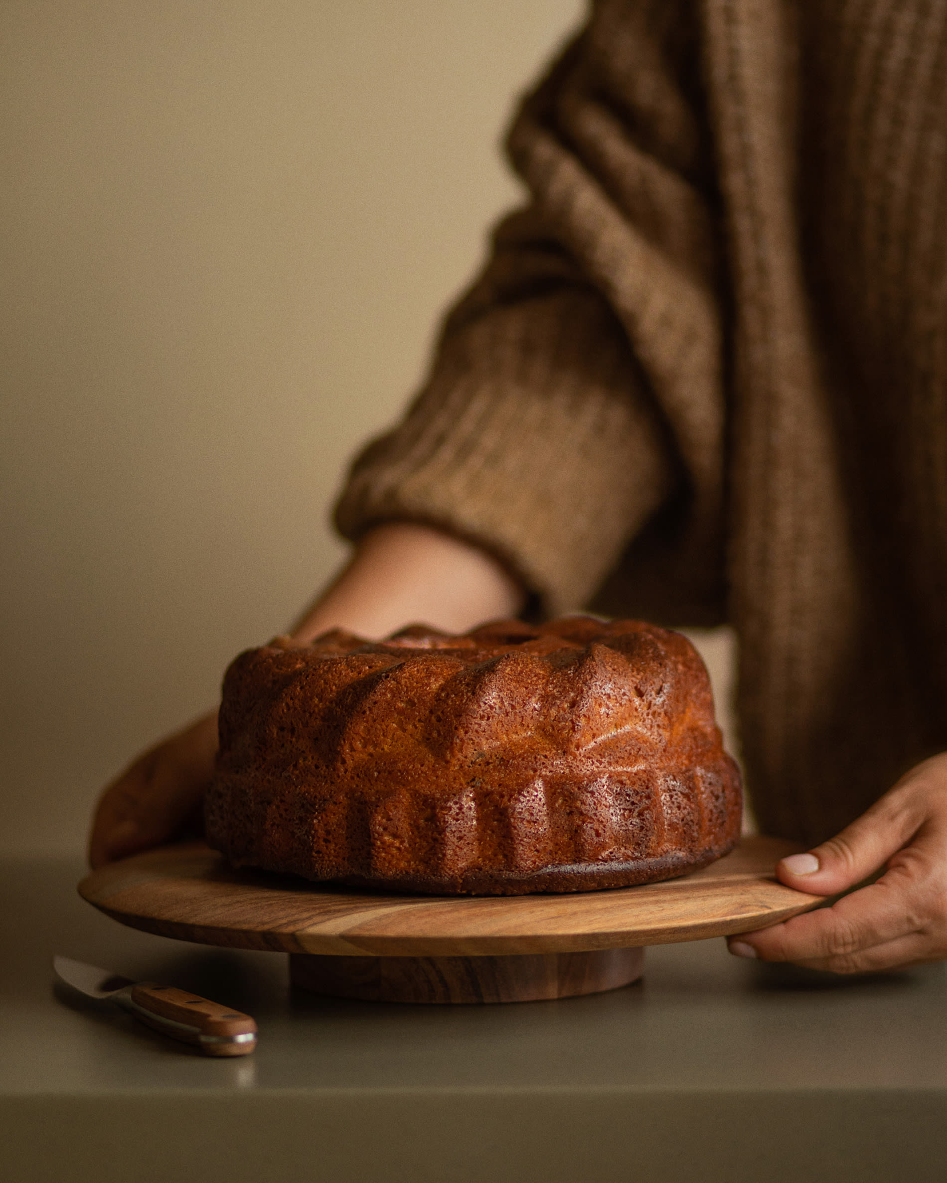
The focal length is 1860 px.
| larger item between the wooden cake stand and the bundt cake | The wooden cake stand |
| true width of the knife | 0.8 inches |
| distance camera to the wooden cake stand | 29.3 inches |
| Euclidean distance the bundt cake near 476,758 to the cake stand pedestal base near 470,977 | 3.9 inches |
